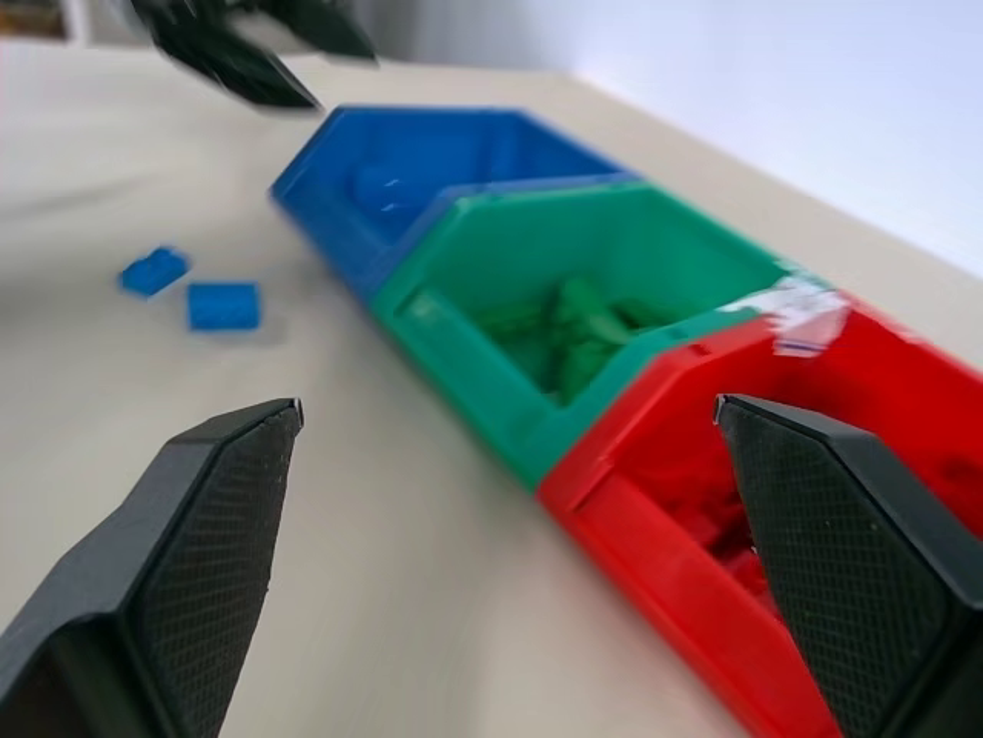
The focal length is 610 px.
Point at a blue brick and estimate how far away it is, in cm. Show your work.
Pixel: (165, 265)
Edges: (126, 289), (182, 253)
Size in the image = √((182 − 126)² + (289 − 253)²) = 67 px
True size ≈ 3.2 cm
Depth = focal length × true size / size in the image = 610 × 3.2 / 67 = 29.1 cm
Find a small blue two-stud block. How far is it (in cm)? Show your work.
Pixel: (220, 306)
Edges: (224, 283), (224, 329)
Size in the image = 329 − 283 = 46 px
True size ≈ 2.2 cm
Depth = focal length × true size / size in the image = 610 × 2.2 / 46 = 29.2 cm
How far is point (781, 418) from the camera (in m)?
0.084
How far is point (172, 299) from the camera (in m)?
0.296
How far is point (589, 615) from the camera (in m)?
0.204
